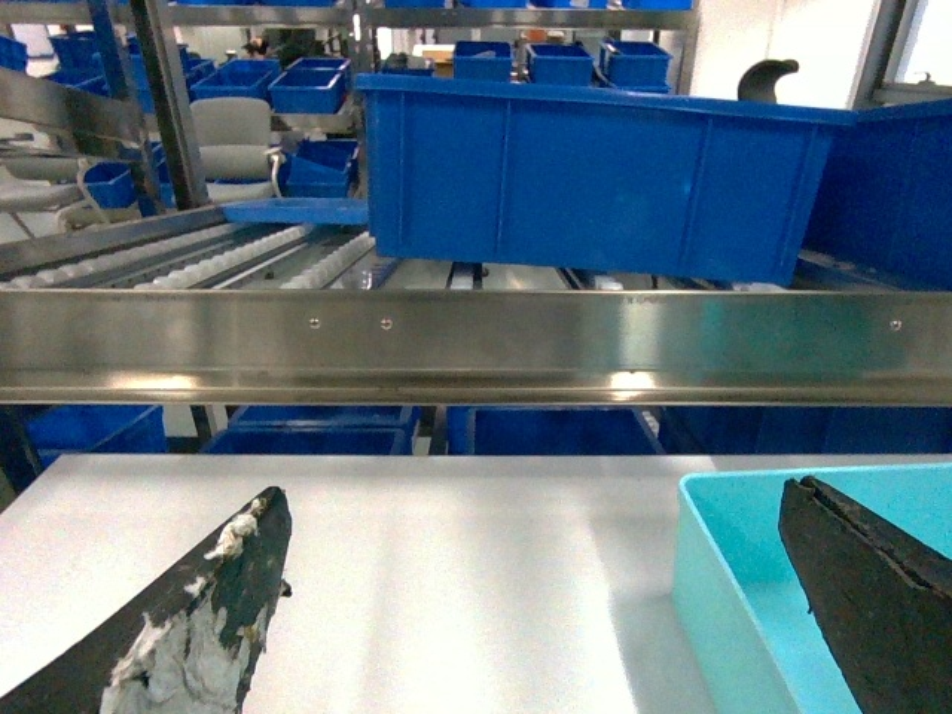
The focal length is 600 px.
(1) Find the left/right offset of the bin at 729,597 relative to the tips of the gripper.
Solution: right 11.8 centimeters
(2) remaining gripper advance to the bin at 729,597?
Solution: 13.4 centimeters
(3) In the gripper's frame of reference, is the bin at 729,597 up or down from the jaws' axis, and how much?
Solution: down 19.1 centimeters
